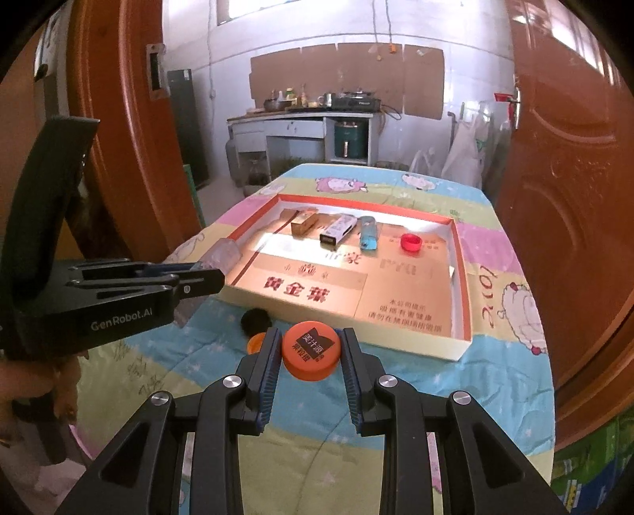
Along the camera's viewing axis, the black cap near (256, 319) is 24 centimetres out.
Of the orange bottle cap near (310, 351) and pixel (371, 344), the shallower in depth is the orange bottle cap near (310, 351).
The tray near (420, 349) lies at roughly 20 centimetres from the camera.
